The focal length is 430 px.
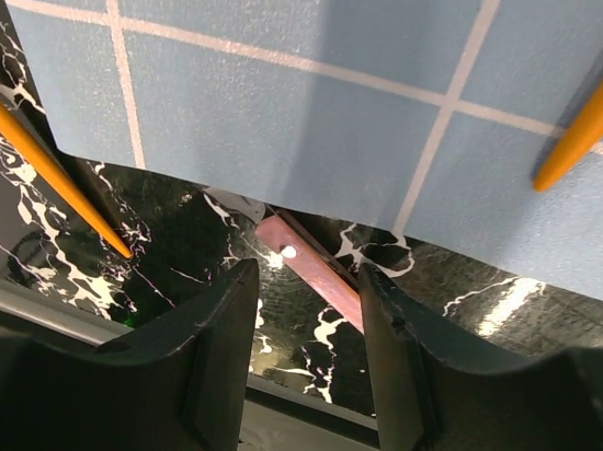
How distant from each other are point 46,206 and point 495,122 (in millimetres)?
181

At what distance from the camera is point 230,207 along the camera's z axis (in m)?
0.149

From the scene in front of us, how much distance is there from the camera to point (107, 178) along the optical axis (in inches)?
6.28

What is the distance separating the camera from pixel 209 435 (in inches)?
3.47

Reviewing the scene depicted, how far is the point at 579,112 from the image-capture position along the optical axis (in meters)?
0.088

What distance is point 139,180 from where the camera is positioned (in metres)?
0.154

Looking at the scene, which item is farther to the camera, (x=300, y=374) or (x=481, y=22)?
(x=300, y=374)

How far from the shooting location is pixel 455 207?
0.116 meters

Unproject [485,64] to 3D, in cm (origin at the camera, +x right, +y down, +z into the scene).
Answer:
(3.8, -3.4, 8.7)

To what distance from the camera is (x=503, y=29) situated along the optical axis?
0.267 feet

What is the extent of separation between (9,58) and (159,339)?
0.355 ft

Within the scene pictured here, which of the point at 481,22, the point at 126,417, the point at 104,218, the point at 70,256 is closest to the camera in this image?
the point at 126,417

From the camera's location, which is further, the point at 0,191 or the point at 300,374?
the point at 300,374

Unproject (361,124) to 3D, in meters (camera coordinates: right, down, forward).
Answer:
(0.015, -0.026, 0.107)

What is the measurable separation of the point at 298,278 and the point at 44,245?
0.137 metres

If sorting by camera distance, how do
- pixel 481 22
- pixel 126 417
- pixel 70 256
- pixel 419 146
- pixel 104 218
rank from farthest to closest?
pixel 70 256 > pixel 104 218 > pixel 419 146 > pixel 481 22 > pixel 126 417

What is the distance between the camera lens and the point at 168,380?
63mm

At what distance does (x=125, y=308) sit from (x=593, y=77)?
0.768ft

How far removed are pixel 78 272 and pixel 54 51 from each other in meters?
0.138

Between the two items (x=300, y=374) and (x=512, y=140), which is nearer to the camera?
(x=512, y=140)

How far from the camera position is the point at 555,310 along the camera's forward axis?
0.134 metres

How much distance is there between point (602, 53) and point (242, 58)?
77 mm

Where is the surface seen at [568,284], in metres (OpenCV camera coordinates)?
(0.078, 0.017, 0.122)
